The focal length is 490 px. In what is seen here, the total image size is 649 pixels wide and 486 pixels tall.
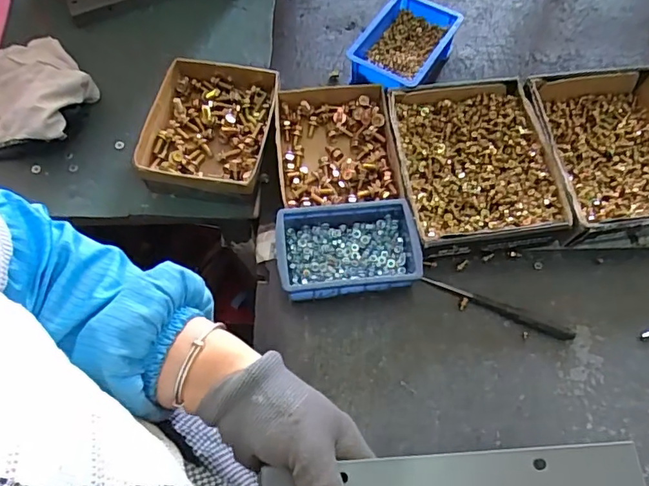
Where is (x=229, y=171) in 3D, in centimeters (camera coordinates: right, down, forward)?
(-11.2, -8.5, 58.6)

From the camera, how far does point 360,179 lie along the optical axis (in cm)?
58.6

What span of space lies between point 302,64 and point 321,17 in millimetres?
101

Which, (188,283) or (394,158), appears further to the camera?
(394,158)

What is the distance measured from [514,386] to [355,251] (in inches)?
8.61

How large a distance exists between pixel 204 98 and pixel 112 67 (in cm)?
22.8

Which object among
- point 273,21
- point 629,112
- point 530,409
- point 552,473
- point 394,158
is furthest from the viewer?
point 273,21

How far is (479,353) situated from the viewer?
20.59 inches

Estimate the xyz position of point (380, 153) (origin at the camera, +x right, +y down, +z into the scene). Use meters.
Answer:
(0.069, -0.111, 0.607)

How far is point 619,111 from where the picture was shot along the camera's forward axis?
64.1 cm

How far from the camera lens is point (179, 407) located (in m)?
0.347

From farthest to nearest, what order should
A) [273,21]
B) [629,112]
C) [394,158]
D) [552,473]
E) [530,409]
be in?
[273,21] → [629,112] → [394,158] → [530,409] → [552,473]

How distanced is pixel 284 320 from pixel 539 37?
554 mm

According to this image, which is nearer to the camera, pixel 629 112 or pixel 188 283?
pixel 188 283

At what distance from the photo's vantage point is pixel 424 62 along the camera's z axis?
625mm

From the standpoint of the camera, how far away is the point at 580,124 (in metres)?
0.631

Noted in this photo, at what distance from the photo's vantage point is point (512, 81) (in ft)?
2.003

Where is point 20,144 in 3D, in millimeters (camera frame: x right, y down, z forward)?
(-382, -124, 622)

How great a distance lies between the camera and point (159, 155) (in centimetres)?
59.7

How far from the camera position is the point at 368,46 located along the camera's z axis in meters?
0.660

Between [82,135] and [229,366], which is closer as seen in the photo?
[229,366]

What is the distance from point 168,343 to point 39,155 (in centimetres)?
42.2
